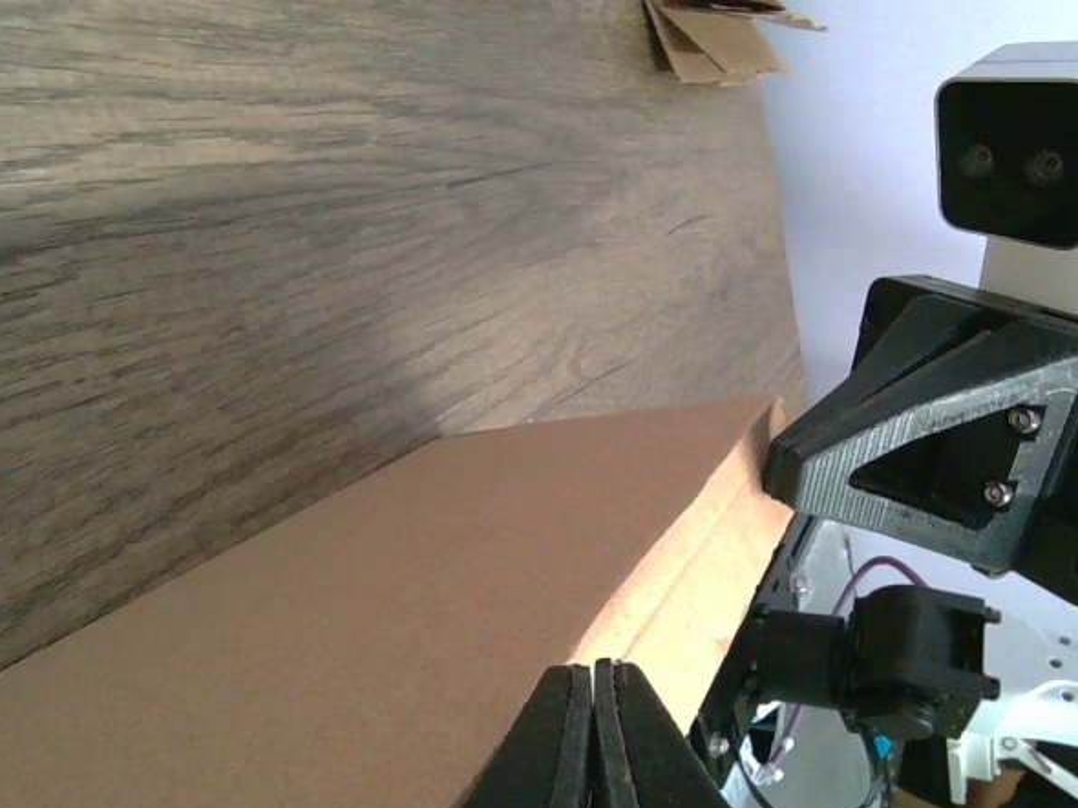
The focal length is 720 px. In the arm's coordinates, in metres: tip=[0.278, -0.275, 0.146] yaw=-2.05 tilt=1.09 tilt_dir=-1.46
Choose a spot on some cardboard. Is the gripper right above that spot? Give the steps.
Cardboard: pixel (295, 708)
Going straight down, the gripper lands at: (406, 673)
Offset right in the image ≈ -0.015 m
Offset up in the image ≈ -0.003 m
Image right, in the arm's axes = (cos(yaw), sin(yaw)) = (cos(-2.05), sin(-2.05)) = (-0.461, -0.887)
Image up, in the arm's axes = (-sin(yaw), cos(yaw)) = (0.887, -0.461)
Move = offset right × image right + offset up × image up = -0.015 × (-0.461, -0.887) + (-0.003) × (0.887, -0.461) = (0.004, 0.015) m
New position = tip + move = (0.278, -0.275) + (0.004, 0.015) = (0.282, -0.260) m
Length of the move = √(0.004² + 0.015²) = 0.016 m
Lined up (within 0.02 m)? 0.016 < 0.02, so yes
